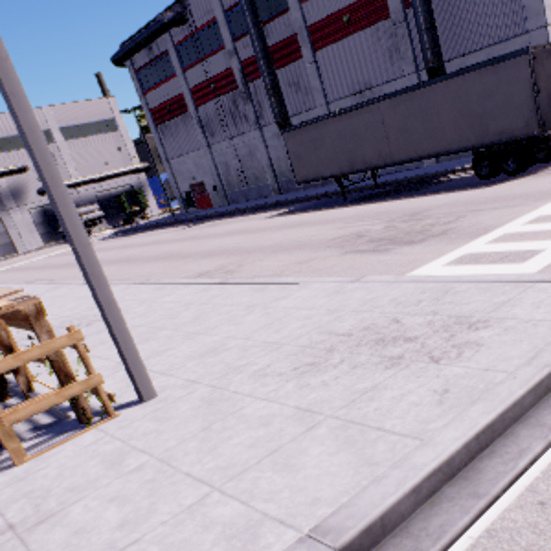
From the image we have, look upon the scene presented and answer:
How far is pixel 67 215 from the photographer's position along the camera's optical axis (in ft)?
24.0

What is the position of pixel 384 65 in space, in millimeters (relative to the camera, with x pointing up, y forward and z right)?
(11756, 34753, 6466)

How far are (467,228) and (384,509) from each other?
36.7 ft

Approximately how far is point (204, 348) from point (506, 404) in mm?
5669

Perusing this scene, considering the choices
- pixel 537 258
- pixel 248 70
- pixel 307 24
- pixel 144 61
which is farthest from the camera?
pixel 144 61

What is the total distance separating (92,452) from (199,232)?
29982 mm

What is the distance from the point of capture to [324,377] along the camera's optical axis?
653 centimetres

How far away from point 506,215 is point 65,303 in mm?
13176

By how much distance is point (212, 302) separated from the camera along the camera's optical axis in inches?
505

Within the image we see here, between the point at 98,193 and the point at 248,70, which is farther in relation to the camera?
the point at 98,193

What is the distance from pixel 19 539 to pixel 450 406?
149 inches

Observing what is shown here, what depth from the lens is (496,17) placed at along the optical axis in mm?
28147

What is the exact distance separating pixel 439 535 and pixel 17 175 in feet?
267

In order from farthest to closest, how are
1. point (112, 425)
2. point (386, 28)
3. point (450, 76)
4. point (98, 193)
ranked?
point (98, 193) > point (386, 28) > point (450, 76) > point (112, 425)

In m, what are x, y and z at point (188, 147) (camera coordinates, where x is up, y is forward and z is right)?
(10.70, 56.16, -6.96)

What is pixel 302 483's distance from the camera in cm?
445

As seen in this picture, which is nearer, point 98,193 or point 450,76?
point 450,76

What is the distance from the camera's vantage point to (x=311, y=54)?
39.1m

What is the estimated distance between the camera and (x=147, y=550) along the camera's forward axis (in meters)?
4.30

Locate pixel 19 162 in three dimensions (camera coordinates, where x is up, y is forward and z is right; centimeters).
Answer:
(1226, 7861, -2852)

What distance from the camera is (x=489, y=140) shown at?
21437 mm

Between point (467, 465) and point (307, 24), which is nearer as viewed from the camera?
point (467, 465)

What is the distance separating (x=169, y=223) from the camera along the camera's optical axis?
176 feet
